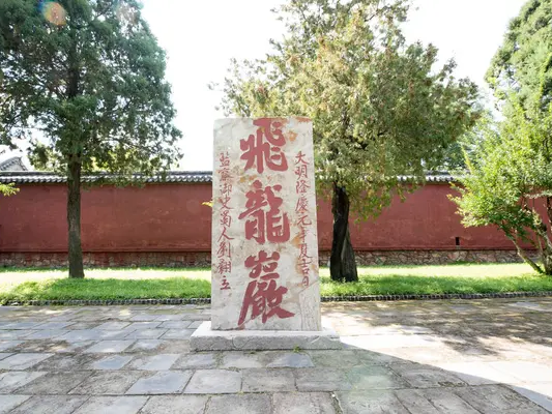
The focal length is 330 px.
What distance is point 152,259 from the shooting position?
455 inches

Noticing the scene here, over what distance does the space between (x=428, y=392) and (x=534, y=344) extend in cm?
199

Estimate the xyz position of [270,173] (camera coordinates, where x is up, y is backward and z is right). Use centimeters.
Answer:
(40, -389, -6)

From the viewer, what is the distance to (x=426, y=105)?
20.1 feet

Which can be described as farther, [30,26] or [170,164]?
[170,164]

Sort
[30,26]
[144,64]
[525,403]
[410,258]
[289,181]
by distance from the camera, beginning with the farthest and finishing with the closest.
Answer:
1. [410,258]
2. [144,64]
3. [30,26]
4. [289,181]
5. [525,403]

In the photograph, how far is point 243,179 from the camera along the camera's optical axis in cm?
388

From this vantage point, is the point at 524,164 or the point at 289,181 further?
the point at 524,164

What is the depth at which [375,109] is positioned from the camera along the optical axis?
6015 millimetres

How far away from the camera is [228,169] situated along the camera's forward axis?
3.90 meters

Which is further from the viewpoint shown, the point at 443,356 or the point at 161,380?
the point at 443,356

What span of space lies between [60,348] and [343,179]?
5081 millimetres

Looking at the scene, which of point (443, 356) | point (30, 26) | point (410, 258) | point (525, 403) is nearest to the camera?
point (525, 403)

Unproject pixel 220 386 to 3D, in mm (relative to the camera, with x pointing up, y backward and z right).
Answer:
(-1387, -2552, -433)

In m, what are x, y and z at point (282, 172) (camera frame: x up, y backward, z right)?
(0.41, -3.90, 0.07)

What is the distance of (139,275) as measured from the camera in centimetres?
899

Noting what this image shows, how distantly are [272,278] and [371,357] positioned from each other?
126 cm

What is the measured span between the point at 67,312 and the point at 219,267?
3500 millimetres

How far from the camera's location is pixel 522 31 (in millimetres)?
15856

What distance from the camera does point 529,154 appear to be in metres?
7.91

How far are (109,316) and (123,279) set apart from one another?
10.6ft

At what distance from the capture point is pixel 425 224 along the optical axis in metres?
11.9

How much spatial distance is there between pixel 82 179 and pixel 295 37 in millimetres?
7889
